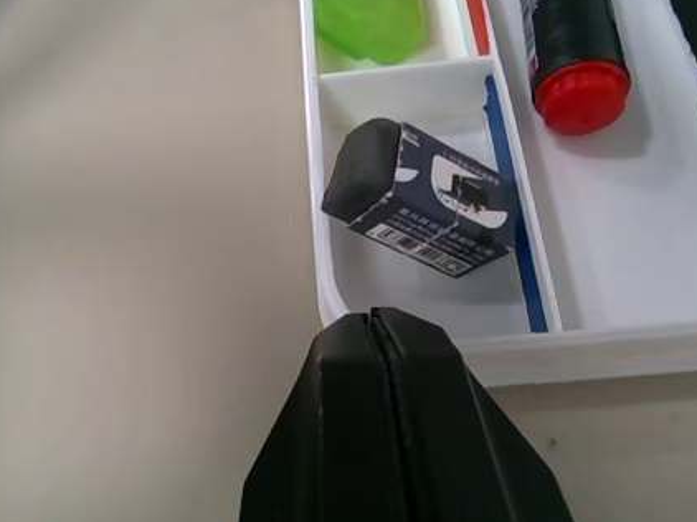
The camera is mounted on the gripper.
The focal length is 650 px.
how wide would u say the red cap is 1.6 centimetres
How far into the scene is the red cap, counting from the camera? 12.1 centimetres
